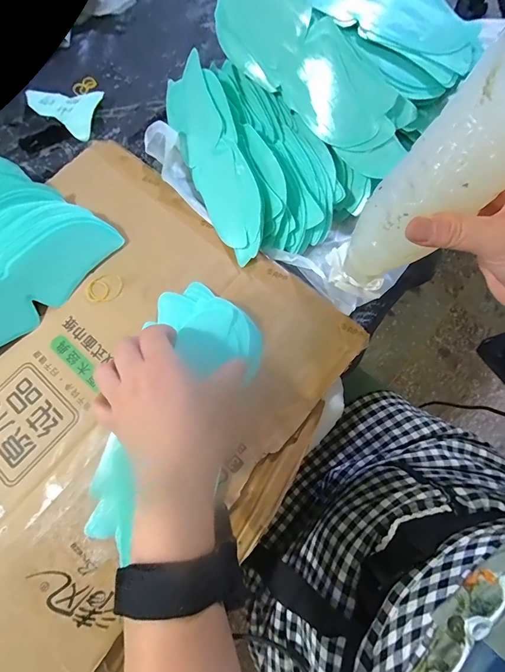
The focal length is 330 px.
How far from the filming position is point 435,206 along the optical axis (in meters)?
0.218

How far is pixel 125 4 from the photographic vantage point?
457 mm

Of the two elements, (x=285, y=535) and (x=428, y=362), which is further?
(x=428, y=362)

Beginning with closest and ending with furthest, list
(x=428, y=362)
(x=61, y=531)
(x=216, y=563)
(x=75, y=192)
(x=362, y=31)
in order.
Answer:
(x=216, y=563) < (x=61, y=531) < (x=362, y=31) < (x=75, y=192) < (x=428, y=362)

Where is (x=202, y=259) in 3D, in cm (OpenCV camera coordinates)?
(-5.6, -8.5, 36.6)

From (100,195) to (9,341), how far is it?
0.194m

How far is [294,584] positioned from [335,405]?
0.585ft

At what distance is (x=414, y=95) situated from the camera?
331 mm

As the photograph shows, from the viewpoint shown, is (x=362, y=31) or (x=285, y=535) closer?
(x=362, y=31)

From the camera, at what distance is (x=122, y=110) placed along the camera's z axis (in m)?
0.431

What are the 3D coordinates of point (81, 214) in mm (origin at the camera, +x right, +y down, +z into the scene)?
(-188, -133, 361)

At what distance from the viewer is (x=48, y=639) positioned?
0.271 meters

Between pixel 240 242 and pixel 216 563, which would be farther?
pixel 240 242

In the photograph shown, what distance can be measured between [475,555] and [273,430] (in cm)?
18.5

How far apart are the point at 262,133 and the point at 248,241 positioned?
12.2 centimetres

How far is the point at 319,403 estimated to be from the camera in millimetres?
332

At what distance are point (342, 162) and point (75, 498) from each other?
16.82 inches

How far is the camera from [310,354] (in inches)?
13.20

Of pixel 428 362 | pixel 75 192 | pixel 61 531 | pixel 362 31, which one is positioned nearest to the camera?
pixel 61 531

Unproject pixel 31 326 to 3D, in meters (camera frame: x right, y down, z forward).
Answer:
(-0.235, -0.010, 0.350)

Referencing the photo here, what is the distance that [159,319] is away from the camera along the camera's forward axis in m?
0.335

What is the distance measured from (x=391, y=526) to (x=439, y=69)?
45.2 centimetres

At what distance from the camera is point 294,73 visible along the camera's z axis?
0.344 meters
